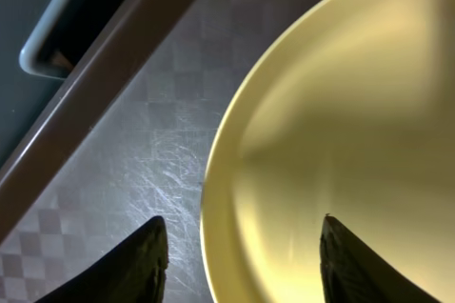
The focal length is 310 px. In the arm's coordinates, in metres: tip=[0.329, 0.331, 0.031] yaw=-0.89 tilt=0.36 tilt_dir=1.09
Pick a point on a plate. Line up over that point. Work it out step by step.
Plate: at (383, 131)
Where the gripper would land: (249, 212)
Offset right in the image: about 0.049 m
Offset up in the image: about 0.032 m
Image right, in the arm's axes = (cos(yaw), sin(yaw)) = (cos(-0.89), sin(-0.89)) = (0.629, -0.777)
Image up, in the arm's axes = (-sin(yaw), cos(yaw)) = (0.777, 0.629)
Move = offset right * image right + offset up * image up = 0.049 * (0.629, -0.777) + 0.032 * (0.777, 0.629) = (0.056, -0.018) m
New position = tip + move = (0.329, 0.331) + (0.056, -0.018) = (0.385, 0.313) m
Distance to move = sqrt(0.056^2 + (-0.018)^2) = 0.059 m
Lined up to begin with (within 0.02 m)? 0.059 >= 0.02, so no
